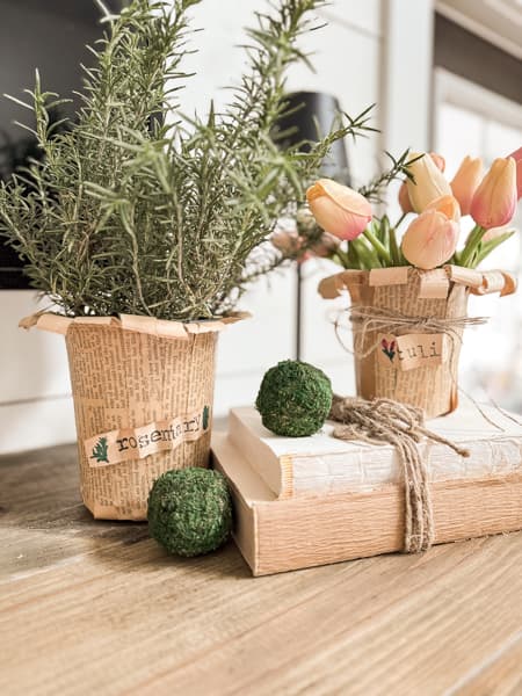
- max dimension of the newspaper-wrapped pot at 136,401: 12.0 cm
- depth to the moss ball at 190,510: 43.0 cm
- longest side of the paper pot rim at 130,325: 12.9 cm
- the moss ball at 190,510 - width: 5.0 cm
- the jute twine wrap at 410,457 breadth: 5.8 cm
